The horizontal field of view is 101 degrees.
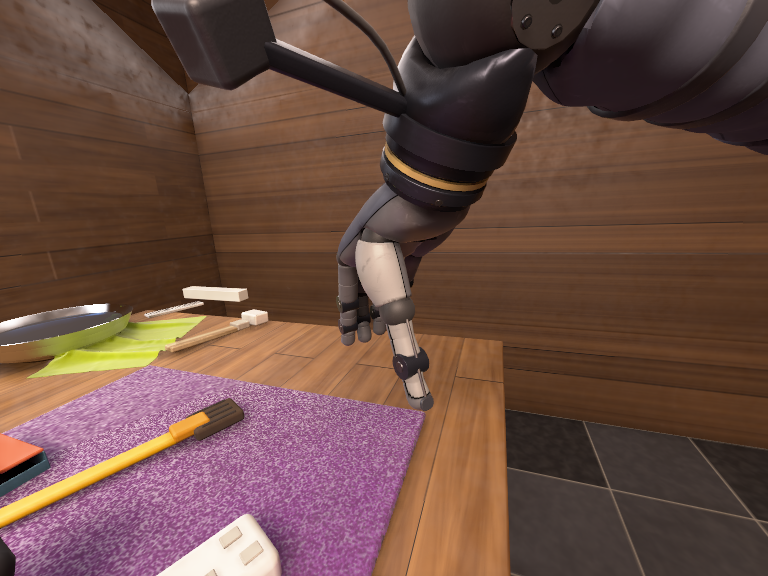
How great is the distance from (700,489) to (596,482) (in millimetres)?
389

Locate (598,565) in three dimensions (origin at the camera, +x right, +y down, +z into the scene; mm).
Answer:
(699, 904, 1031)

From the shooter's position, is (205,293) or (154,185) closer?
(205,293)

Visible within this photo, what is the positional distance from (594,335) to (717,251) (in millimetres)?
590

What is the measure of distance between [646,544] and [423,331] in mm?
1215

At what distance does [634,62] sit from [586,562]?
1.466 metres

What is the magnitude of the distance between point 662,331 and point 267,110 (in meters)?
2.396

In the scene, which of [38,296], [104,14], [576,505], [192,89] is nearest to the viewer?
[576,505]

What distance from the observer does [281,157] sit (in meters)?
1.922

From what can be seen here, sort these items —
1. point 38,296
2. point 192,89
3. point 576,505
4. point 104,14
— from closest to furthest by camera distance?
point 576,505, point 38,296, point 104,14, point 192,89

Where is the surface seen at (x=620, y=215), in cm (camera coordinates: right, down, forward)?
(107.2, -32.9, 143.5)

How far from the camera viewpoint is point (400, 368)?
0.195m

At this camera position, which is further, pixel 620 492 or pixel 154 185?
pixel 154 185

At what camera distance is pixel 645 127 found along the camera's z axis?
133.2cm

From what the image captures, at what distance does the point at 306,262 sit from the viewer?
2045 millimetres

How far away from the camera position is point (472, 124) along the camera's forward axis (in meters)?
0.125

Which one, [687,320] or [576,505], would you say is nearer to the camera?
[576,505]

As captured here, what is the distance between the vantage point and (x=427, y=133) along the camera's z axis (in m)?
0.134

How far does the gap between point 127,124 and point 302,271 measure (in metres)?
1.205

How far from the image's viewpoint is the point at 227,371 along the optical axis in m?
0.836

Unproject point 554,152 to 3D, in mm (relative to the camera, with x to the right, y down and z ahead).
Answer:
(786, -625, 1459)

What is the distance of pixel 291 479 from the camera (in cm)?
47.1

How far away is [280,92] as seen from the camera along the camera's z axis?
1.824m
